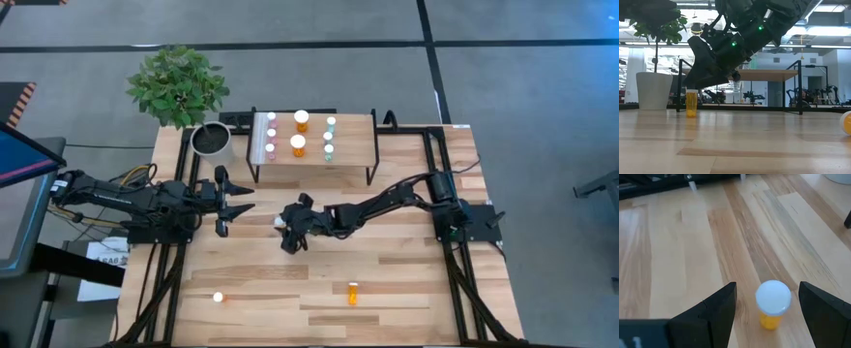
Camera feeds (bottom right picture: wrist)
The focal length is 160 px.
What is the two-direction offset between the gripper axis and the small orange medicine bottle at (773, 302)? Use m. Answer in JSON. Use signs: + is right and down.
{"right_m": 0.004, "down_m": 0.011}

